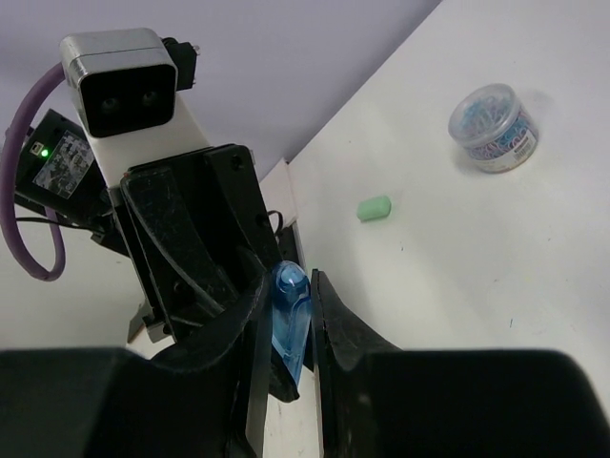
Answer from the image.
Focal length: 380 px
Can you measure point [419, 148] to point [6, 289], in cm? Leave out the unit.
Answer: 91.9
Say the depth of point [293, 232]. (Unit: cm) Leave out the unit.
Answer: 56.9
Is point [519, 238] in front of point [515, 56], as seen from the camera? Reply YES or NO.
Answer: YES
